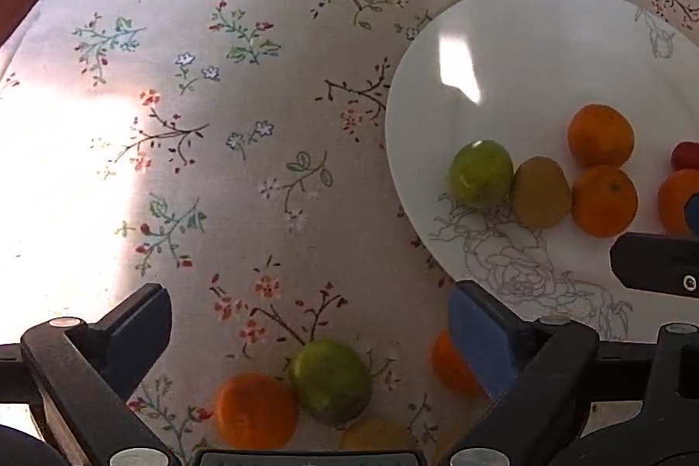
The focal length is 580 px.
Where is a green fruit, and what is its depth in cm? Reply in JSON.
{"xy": [480, 175], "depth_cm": 22.7}
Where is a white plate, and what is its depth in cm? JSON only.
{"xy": [511, 63], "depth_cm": 28.8}
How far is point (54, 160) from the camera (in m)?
0.28
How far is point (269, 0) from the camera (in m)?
0.33
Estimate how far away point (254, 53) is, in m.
0.31
